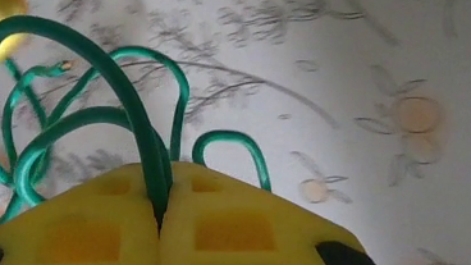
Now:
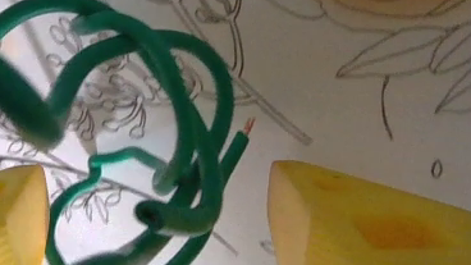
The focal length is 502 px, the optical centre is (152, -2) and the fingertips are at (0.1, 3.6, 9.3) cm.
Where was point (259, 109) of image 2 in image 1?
[364, 21]
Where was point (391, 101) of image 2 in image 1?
[453, 14]
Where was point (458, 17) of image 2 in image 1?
out of view
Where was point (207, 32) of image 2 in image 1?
out of view
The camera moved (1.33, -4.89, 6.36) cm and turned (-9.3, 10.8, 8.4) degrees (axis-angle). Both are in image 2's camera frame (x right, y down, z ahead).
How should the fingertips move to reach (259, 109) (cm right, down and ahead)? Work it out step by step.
In image 1: (364, 21)
Lens distortion: small
With the camera's turn undone = (364, 21) rotated by (9.3, -10.8, -8.4) degrees = (256, -83)
Parallax in y = -83 - 109 = -192 px
Pixels from centre = -83 - (-2) = -81 px
Depth = (focal length * move down - pixels from centre * move ahead) / parallax = (502 * (-4.89) - (-81) * 6.36) / (-192) = (-2454.78 - (-515.16)) / (-192) = -1939.62 / (-192) = 10.1 cm
Right of the camera = (x - centre x) * depth / focal length = (259 - 152) * 10.1 / 502 = 2.2 cm
Down from the camera = (y - centre y) * depth / focal length = (109 - (-2)) * 10.1 / 502 = 2.2 cm
From the fingertips = (right, down, depth) - fingertips = (2.2, 2.2, 10.1) - (0.1, 3.6, 9.3) = (2.1, -1.4, 0.8) cm
Between the fingers? maybe
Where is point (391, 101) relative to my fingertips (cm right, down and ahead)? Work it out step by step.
In image 1: (453, 14)
Lens distortion: small
With the camera's turn undone = (453, 14) rotated by (9.3, -10.8, -8.4) degrees = (333, -100)
Parallax in y = -100 - 101 = -201 px
Pixels from centre = -100 - (-2) = -98 px
Depth = (focal length * move down - pixels from centre * move ahead) / parallax = (502 * (-4.89) - (-98) * 6.36) / (-201) = (-2454.78 - (-623.28)) / (-201) = -1831.5 / (-201) = 9.1 cm
Right of the camera = (x - centre x) * depth / focal length = (391 - 152) * 9.1 / 502 = 4.3 cm
Down from the camera = (y - centre y) * depth / focal length = (101 - (-2)) * 9.1 / 502 = 1.9 cm
From the fingertips = (right, down, depth) - fingertips = (4.3, 1.9, 9.1) - (0.1, 3.6, 9.3) = (4.2, -1.7, -0.2) cm
Between the fingers? maybe
